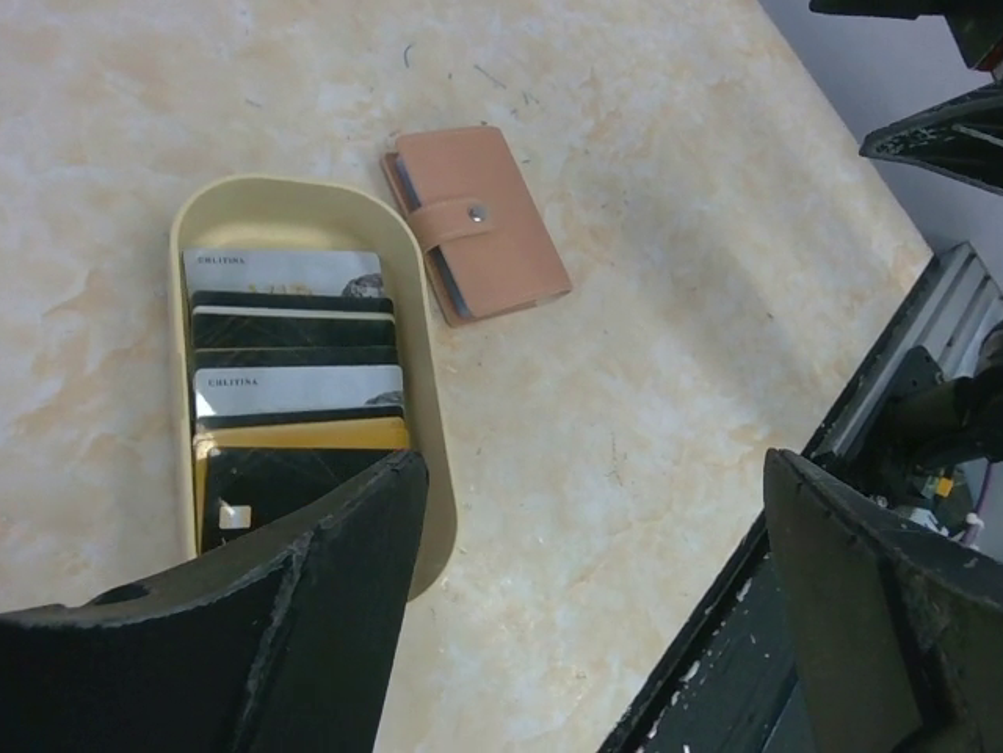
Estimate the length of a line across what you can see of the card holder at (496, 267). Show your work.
Actual size ≈ 10.6 cm
Edges: (437, 132), (512, 310)
Size in the image = √((512 − 437)² + (310 − 132)²) = 193 px
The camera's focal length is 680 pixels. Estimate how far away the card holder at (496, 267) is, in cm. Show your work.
Distance = focal length × actual size ÷ size in the image = 680 × 10.6 ÷ 193 = 37.3 cm
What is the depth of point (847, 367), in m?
0.548
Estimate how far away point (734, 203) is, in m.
0.537
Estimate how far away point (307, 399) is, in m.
0.290
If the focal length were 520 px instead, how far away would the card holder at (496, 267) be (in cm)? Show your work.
Distance = focal length × actual size ÷ size in the image = 520 × 10.6 ÷ 193 = 28.6 cm
